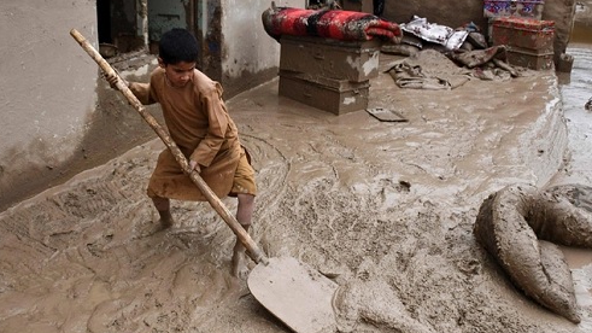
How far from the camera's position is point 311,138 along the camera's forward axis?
540cm

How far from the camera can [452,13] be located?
368 inches

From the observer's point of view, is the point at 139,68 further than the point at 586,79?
No

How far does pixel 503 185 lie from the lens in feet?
14.9

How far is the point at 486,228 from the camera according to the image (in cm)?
351

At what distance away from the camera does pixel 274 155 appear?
5.01 m

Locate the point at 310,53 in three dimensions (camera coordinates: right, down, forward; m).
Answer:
(0.14, -1.09, 6.11)

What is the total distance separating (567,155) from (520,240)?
2.66 m

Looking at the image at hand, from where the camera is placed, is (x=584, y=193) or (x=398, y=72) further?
(x=398, y=72)

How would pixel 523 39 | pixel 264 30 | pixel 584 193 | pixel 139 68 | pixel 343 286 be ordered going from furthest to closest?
pixel 523 39
pixel 264 30
pixel 139 68
pixel 584 193
pixel 343 286

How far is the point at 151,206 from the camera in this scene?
13.3 feet

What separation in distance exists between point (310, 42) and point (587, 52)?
21.3ft

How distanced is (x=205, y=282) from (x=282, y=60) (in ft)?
11.6

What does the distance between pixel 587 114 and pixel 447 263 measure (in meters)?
4.30

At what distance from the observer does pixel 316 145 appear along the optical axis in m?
5.23

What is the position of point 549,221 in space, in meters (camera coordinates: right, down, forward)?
(1.46, 0.32, 3.73)

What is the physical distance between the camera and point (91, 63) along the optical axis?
4.32m

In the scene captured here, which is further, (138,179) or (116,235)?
(138,179)

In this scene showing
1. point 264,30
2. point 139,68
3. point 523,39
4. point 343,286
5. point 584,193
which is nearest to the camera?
point 343,286

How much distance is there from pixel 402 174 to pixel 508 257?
146 cm

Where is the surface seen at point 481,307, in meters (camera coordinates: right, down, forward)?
(0.90, 0.68, 3.15)

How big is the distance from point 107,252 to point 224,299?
2.73 ft

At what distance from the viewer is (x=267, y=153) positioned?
5.04 metres
